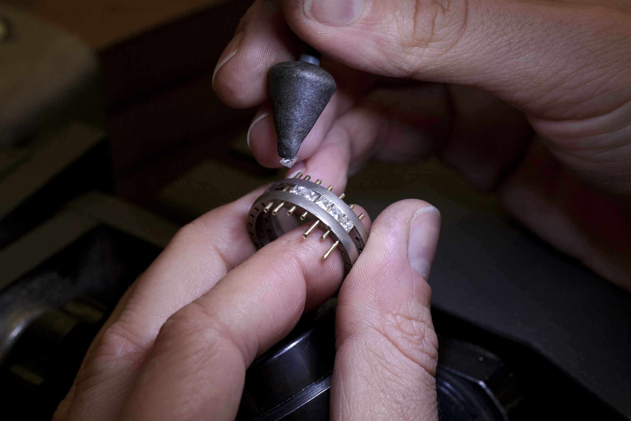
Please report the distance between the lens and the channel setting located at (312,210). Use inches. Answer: 5.3 in.
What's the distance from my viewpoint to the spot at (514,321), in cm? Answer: 15.7 cm.
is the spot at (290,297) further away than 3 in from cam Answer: Yes.
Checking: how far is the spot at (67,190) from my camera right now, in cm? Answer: 17.7 cm.
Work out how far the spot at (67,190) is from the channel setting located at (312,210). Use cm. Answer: 7.2 cm.
